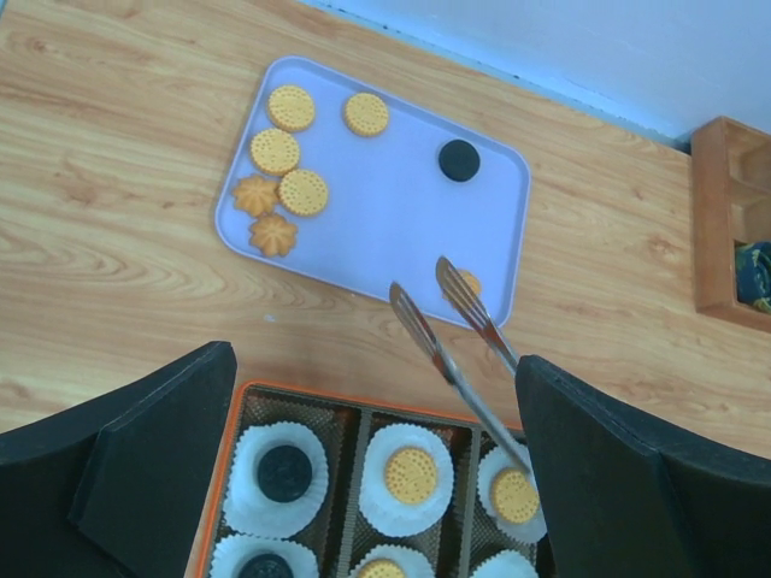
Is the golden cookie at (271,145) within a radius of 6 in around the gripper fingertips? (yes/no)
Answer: No.
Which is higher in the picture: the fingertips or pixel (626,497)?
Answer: The fingertips.
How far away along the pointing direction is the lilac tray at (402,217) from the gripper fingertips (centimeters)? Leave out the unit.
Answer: 32.3
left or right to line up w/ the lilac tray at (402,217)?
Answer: right
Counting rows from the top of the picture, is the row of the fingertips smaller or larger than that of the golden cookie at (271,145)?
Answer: Larger.
